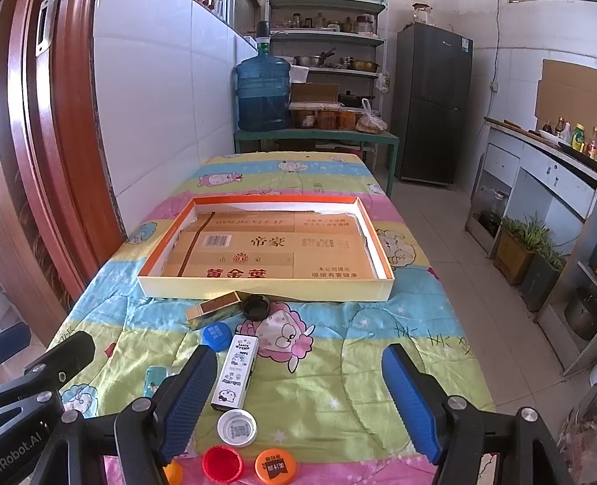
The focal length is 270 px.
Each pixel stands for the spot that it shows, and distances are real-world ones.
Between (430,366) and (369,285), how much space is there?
10.7 cm

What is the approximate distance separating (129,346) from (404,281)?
1.096 ft

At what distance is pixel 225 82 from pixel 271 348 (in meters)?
1.145

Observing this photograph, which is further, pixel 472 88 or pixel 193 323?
pixel 472 88

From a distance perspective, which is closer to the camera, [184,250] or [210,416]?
[210,416]

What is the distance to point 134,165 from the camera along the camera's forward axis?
1.472 ft

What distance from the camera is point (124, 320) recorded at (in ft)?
0.869

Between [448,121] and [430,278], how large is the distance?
222.5cm

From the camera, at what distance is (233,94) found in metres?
1.154

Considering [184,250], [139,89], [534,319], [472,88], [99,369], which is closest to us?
[99,369]

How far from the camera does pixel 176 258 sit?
358mm

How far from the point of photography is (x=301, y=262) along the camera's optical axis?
35.4 centimetres

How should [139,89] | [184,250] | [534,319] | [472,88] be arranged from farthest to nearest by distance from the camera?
[472,88] > [534,319] > [139,89] > [184,250]

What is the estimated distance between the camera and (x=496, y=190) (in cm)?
128.6

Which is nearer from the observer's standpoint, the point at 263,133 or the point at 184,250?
the point at 184,250

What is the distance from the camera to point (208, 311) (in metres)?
0.262

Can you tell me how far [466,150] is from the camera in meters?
2.093

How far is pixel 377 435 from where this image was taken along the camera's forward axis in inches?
6.60

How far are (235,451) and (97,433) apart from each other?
137 mm

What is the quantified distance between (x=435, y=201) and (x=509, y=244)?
0.915 m

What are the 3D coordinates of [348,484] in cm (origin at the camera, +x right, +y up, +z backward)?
(3.6, -16.9, -13.4)

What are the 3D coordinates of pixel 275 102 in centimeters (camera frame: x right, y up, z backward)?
(-11.2, 69.3, -121.6)

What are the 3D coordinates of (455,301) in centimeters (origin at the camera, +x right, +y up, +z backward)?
(67.2, -23.7, -101.3)
